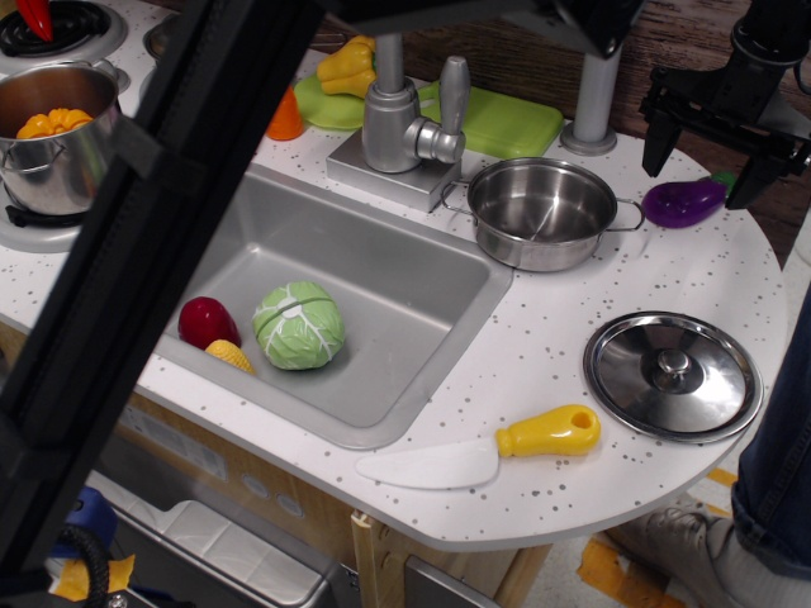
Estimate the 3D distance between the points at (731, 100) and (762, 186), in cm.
6.0
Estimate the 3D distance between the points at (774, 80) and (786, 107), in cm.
4.1
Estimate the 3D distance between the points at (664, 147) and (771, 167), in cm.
6.3
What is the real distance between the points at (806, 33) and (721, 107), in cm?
5.9
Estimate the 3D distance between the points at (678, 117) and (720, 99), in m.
0.030
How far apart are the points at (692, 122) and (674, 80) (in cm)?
2.9
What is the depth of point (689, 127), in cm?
46.9
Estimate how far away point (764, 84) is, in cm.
41.6
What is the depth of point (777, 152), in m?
0.445
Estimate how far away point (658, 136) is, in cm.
47.4
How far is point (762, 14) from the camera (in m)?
0.392
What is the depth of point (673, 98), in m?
0.462
